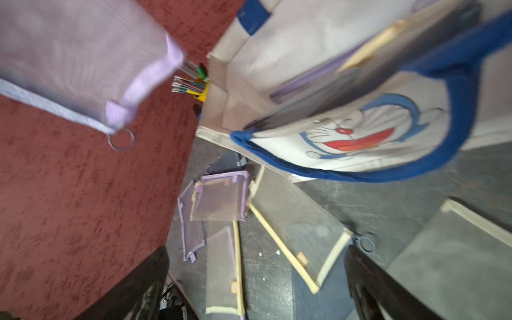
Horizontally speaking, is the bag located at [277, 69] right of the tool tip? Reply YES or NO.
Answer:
YES
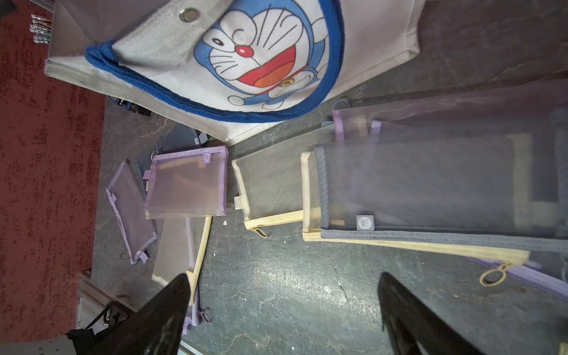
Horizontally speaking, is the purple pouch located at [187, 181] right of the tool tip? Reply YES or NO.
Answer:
NO
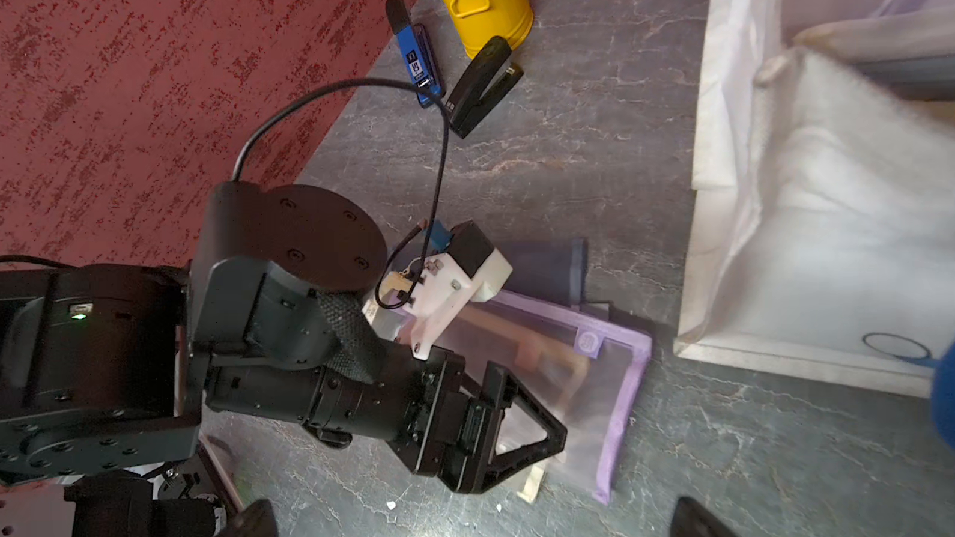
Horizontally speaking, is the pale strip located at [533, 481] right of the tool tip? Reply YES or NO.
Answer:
YES
